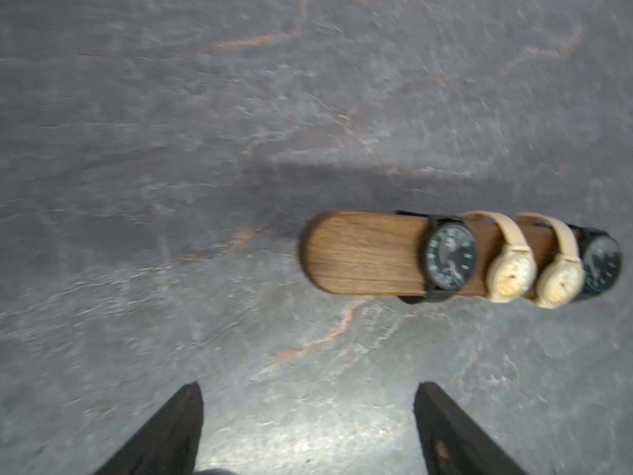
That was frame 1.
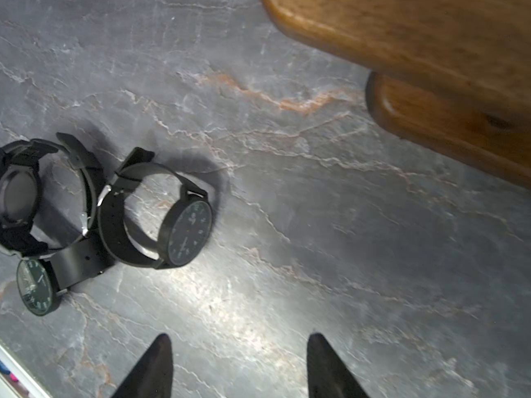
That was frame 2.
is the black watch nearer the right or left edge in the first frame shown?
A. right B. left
A. right
